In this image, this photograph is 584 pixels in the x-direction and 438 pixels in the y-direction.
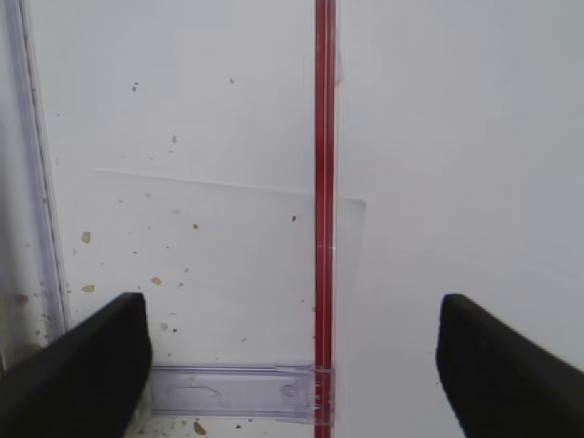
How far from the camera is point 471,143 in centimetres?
24.5

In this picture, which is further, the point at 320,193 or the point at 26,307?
the point at 26,307

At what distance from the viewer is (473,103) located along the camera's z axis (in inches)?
9.44

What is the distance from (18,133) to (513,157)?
0.901 feet

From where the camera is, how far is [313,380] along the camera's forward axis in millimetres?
282

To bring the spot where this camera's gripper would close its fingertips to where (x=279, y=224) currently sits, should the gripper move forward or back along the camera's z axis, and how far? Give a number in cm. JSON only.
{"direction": "forward", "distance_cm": 14.0}

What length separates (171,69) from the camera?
24.2 cm

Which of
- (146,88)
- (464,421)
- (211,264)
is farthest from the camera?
(211,264)

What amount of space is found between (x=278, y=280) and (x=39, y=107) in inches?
6.54

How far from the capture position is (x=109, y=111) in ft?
0.81

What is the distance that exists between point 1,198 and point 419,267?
24.5 centimetres

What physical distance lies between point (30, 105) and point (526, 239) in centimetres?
28.8

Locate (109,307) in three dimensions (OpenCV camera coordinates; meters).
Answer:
(-0.043, 0.024, 0.106)

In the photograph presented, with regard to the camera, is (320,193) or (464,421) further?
(320,193)

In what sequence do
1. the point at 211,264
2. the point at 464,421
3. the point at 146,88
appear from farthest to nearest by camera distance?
the point at 211,264 > the point at 146,88 > the point at 464,421

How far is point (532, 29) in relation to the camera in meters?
0.23

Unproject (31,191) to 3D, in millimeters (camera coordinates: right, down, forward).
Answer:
(-152, -8, 259)

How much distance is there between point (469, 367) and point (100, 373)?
80mm

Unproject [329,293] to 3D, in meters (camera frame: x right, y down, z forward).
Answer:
(0.021, 0.053, 0.268)

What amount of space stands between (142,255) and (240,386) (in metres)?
0.10

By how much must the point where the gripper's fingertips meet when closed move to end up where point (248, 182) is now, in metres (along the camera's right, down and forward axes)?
(-0.026, -0.046, 0.135)

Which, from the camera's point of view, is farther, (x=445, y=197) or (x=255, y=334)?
(x=255, y=334)

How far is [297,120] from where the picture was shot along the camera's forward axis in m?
0.24

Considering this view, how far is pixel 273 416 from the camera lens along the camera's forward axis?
289 mm

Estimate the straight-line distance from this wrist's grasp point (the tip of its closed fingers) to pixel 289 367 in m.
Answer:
0.17

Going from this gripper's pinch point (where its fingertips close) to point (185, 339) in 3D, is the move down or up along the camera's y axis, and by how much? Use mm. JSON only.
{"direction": "down", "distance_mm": 51}

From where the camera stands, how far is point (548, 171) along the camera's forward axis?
0.25m
